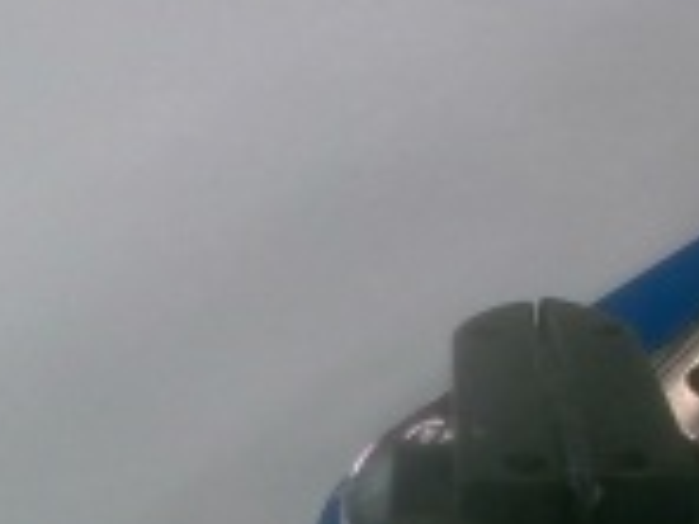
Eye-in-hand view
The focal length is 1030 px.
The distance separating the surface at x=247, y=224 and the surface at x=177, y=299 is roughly 2.0 centimetres.
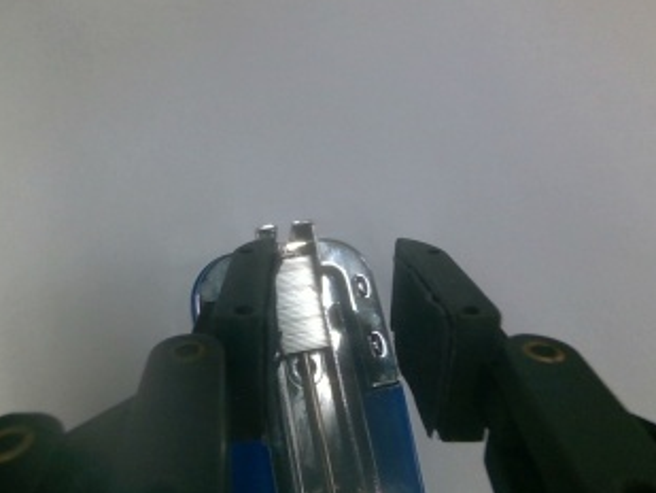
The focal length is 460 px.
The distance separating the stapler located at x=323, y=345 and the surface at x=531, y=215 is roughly 10.4 centimetres.
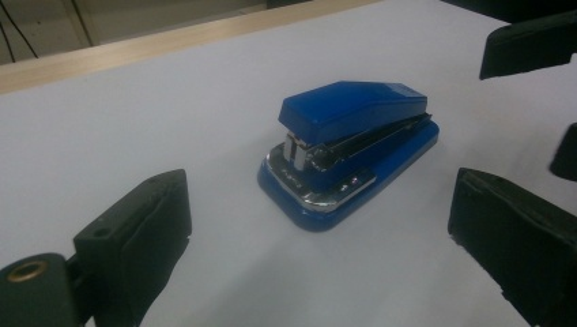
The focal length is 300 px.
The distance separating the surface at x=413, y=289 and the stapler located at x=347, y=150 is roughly 7.6 centimetres.
